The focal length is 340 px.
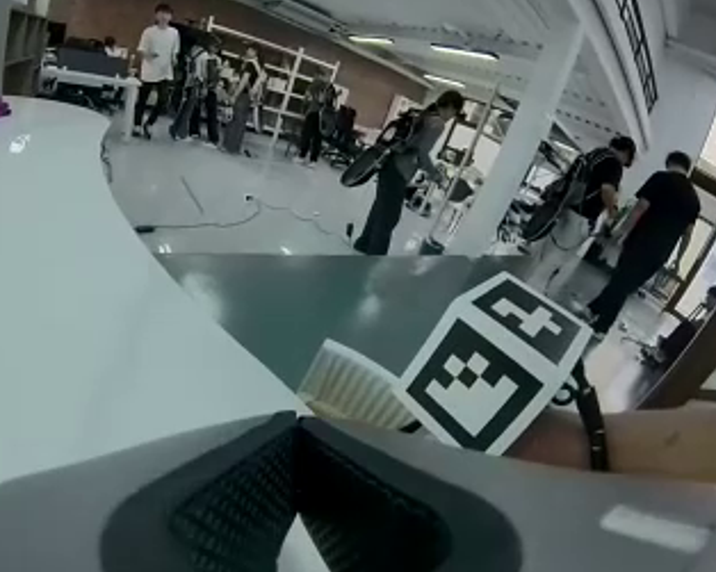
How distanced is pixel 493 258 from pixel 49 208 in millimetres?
3985

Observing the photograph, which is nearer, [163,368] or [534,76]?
[163,368]

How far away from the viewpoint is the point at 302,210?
11.622 ft

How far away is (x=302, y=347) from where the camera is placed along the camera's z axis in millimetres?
1482

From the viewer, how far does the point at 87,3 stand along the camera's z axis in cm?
310.8

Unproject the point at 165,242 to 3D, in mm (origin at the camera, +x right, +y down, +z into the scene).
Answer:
(-1300, -280, 2082)

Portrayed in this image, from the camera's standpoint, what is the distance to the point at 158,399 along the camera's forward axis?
16.9cm

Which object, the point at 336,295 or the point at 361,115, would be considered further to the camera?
the point at 361,115

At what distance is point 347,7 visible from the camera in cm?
428.6

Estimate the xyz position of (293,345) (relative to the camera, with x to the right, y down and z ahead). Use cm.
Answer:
(-27.7, 26.1, 147.3)

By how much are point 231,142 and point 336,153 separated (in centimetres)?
166.8

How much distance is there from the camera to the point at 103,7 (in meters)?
3.280

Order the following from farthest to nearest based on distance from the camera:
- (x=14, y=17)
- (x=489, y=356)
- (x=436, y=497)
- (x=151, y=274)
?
(x=14, y=17) → (x=151, y=274) → (x=489, y=356) → (x=436, y=497)

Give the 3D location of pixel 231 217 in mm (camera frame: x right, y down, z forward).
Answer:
(-1078, -584, 2767)

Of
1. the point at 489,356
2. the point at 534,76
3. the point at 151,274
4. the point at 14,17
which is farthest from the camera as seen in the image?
the point at 534,76

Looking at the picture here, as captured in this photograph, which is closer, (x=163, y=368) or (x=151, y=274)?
(x=163, y=368)

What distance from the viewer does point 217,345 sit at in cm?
22.1

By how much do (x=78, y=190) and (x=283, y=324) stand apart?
130.2 centimetres

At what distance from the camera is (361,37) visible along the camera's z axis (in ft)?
15.148

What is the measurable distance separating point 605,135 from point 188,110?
7.035m

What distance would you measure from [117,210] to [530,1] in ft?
13.915

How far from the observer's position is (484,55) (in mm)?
4185

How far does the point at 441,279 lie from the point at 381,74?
4039mm
